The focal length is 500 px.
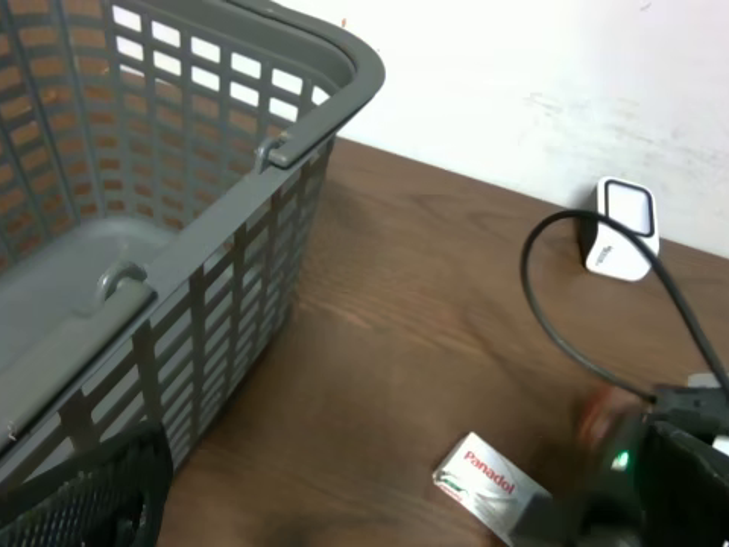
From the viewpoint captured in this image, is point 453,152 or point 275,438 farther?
point 453,152

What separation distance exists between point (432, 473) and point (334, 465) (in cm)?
8.4

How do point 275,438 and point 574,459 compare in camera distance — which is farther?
point 574,459

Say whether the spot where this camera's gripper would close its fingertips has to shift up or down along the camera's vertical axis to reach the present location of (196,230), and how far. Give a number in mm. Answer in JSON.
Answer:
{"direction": "up", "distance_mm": 51}

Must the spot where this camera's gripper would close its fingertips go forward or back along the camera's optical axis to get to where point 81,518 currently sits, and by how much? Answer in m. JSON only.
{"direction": "back", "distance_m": 0.018}

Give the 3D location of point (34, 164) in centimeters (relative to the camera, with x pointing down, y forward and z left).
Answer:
(-9.2, 43.6, 27.9)

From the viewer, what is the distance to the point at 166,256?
18.7 cm

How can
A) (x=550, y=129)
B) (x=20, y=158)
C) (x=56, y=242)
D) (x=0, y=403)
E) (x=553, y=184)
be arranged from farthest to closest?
(x=553, y=184) → (x=550, y=129) → (x=56, y=242) → (x=20, y=158) → (x=0, y=403)

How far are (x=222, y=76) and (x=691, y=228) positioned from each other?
695mm

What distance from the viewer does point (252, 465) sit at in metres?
0.405

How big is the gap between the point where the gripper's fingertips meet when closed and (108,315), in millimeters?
109

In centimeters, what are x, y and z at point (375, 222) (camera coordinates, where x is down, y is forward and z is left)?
(-6.6, 64.0, -1.6)

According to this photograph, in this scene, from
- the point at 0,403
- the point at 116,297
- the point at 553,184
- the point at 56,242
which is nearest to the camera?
the point at 0,403

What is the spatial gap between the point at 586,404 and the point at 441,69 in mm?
467

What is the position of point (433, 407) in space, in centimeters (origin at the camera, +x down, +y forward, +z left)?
(12.8, 46.7, -6.6)

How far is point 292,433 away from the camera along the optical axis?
0.428 meters

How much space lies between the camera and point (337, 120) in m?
0.265

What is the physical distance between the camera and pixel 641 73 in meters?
0.599

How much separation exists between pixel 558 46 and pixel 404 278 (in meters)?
0.357

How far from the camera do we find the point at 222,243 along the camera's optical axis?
0.201 meters

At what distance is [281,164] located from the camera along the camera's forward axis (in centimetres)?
23.4

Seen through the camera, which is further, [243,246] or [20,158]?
[20,158]

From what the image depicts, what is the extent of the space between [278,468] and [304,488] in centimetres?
2.7

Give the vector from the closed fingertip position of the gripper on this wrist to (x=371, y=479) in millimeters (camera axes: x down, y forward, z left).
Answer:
(138, 316, 0)

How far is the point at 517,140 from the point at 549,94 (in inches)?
3.03

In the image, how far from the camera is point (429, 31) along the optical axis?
2.098ft

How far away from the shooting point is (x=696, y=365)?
0.560 m
